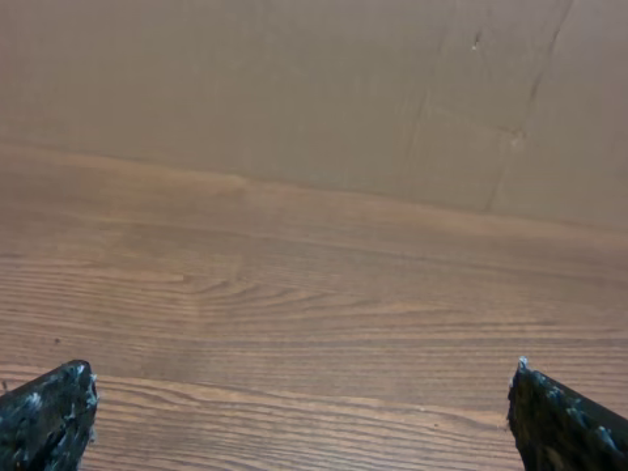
### Identify whichever of the spot at <588, 246> and the spot at <75, 325> lies farther from the camera.
[A] the spot at <75, 325> [B] the spot at <588, 246>
[B] the spot at <588, 246>

### Determine whether the spot at <219, 76> or the spot at <370, 270> is closer to the camera.
[A] the spot at <219, 76> [B] the spot at <370, 270>
[B] the spot at <370, 270>

### The spot at <455, 175> from the spot at <75, 325>, distance?
[A] 77.6 cm [B] 52.5 cm
[B] 52.5 cm

### Next, the distance between the spot at <370, 270> and the spot at <588, 246>.
[A] 75.4 cm [B] 328.9 cm [C] 157.5 cm [D] 36.1 cm
[D] 36.1 cm

